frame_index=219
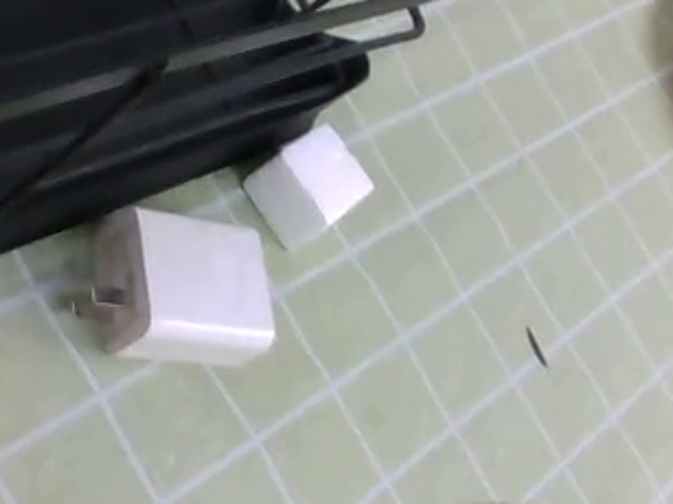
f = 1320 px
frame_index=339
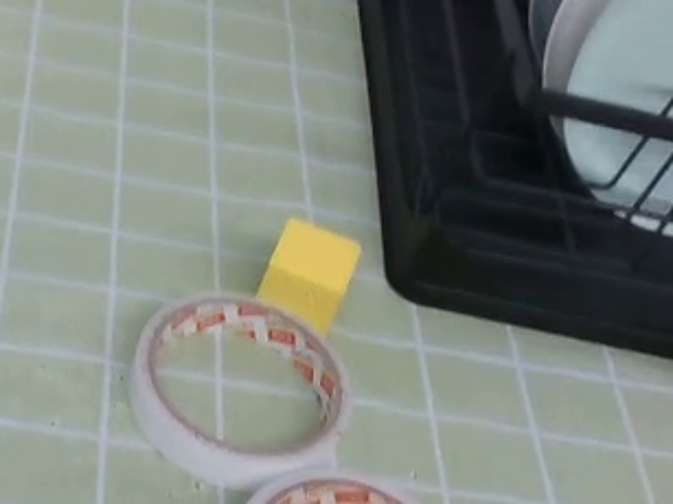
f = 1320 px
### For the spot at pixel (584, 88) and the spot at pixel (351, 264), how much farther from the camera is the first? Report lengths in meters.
0.113 m

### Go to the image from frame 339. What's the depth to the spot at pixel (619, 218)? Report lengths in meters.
0.705 m

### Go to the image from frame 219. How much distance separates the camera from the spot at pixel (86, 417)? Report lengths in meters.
0.423 m

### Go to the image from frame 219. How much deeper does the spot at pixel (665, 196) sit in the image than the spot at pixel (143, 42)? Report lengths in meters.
0.236 m

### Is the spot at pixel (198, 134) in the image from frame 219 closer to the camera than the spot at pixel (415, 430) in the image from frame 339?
yes

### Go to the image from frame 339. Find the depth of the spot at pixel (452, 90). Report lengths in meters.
0.761 m

